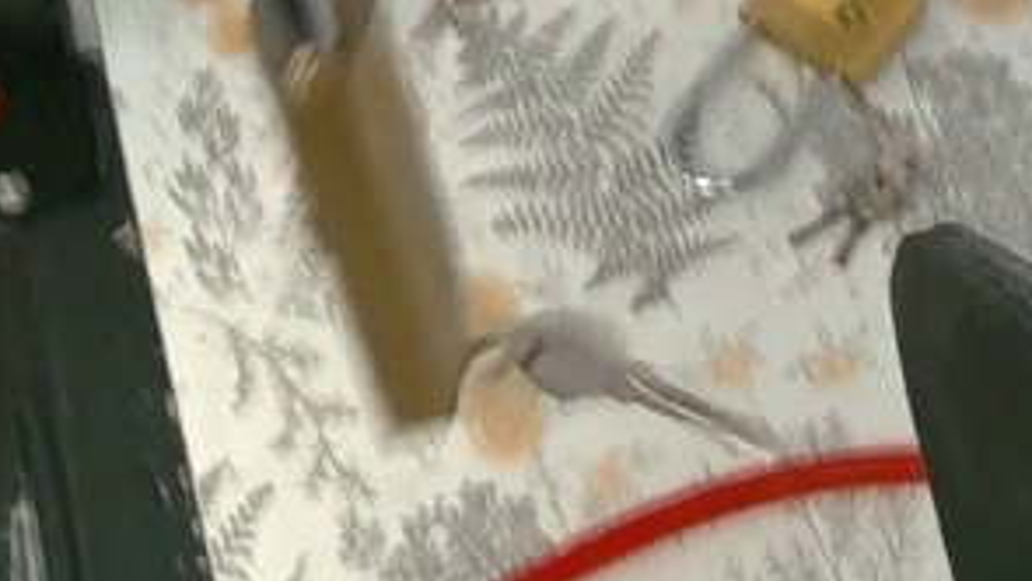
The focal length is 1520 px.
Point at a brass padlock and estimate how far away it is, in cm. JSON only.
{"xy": [834, 8], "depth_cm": 58.4}
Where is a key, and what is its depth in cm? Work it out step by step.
Location: (564, 351)
Edges: (517, 329), (767, 454)
Size in pixels = √((767 − 517)² + (454 − 329)²) = 280 px
Physical size ≈ 9.8 cm
Distance = focal length × physical size / size in pixels = 1520 × 9.8 / 280 = 53.2 cm
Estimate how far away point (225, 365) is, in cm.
57.3
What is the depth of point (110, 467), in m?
0.56
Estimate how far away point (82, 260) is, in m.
0.61
